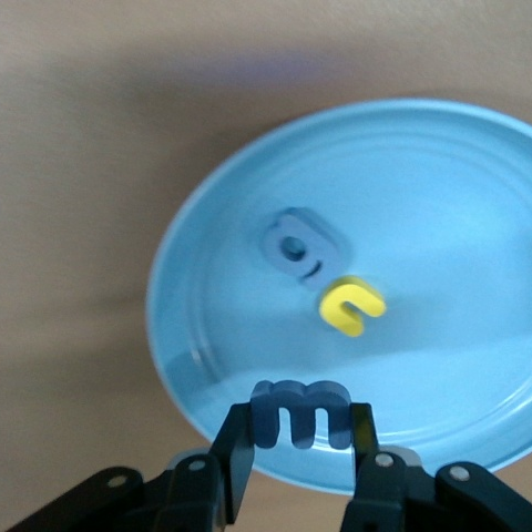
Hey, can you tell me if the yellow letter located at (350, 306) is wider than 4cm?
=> No.
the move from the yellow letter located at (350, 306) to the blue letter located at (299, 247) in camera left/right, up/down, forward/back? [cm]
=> left: 2.2, then up: 2.6, then back: 1.4
